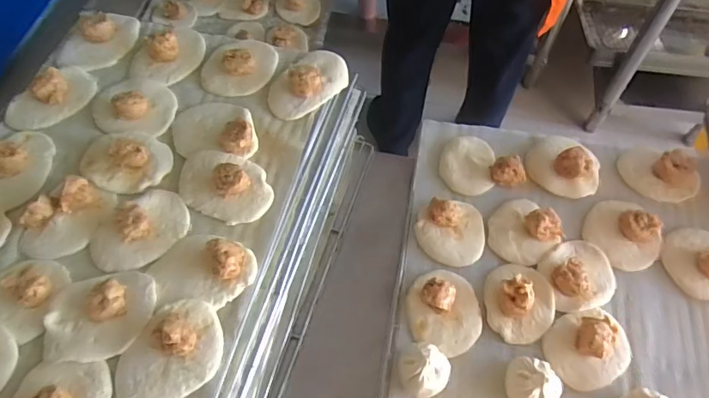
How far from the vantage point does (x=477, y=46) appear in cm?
124.5

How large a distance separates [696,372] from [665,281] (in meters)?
0.107

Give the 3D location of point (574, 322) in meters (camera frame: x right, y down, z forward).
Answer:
(0.246, 0.139, 0.557)

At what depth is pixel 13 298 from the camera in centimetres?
49.0

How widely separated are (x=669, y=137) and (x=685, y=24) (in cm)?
44.7

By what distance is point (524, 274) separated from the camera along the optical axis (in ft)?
1.912

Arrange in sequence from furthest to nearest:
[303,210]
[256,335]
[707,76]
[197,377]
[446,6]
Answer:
1. [707,76]
2. [446,6]
3. [303,210]
4. [256,335]
5. [197,377]

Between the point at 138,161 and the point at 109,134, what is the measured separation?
0.065 metres

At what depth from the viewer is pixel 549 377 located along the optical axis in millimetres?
502

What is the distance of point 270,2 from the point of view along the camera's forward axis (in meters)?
1.067

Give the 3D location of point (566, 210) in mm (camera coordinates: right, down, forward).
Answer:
(273, 15, 642)

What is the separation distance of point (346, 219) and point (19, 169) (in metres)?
0.396

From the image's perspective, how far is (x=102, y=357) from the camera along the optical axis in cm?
47.5

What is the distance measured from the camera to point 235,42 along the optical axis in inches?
26.43

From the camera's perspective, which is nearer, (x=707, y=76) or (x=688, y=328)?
(x=688, y=328)

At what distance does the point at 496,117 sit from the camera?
1385 millimetres

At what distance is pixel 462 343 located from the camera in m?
0.554

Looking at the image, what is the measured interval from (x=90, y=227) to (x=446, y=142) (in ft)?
1.480

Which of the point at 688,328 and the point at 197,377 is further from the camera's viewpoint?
the point at 688,328

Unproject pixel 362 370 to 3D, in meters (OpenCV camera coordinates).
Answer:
(0.011, 0.226, 0.658)

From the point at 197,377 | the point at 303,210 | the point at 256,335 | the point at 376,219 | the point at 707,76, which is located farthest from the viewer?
the point at 707,76

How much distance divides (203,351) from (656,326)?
0.497 meters
